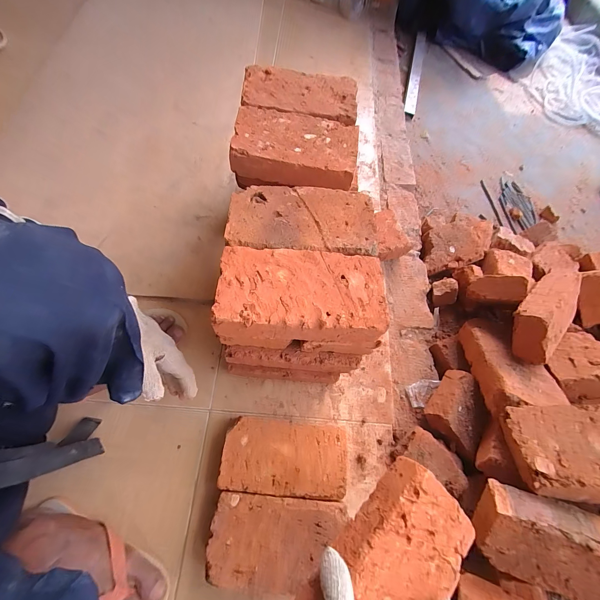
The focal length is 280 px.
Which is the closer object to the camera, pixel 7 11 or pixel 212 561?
pixel 212 561

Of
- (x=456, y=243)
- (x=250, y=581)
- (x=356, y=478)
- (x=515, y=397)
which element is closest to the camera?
(x=250, y=581)

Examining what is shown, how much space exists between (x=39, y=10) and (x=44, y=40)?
112 mm

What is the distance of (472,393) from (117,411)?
61.5 centimetres

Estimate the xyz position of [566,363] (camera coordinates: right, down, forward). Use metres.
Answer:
(0.438, 0.105, 0.464)

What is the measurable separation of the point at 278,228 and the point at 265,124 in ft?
0.641

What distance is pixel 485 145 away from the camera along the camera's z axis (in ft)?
2.942

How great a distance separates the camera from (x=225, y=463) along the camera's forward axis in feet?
1.401

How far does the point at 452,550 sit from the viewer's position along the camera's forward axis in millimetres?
291

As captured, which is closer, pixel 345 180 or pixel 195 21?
pixel 345 180

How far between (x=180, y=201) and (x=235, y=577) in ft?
2.249

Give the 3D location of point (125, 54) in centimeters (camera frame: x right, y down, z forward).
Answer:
(-54.6, -76.7, 88.1)

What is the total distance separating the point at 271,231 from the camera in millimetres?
359

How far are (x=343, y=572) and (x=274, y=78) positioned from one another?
0.658m

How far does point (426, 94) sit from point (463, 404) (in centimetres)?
103.1

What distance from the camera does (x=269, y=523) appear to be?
400 millimetres

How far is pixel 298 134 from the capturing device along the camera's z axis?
43.8cm

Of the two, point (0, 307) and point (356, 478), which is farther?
point (356, 478)

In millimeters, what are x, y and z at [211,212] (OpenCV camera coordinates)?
(-207, -205, 660)

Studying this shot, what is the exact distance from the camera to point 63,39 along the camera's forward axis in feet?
2.740

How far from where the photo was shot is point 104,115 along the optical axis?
760 mm

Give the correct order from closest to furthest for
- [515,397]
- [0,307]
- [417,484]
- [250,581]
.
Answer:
[0,307] < [417,484] < [250,581] < [515,397]

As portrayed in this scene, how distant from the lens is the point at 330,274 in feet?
1.114
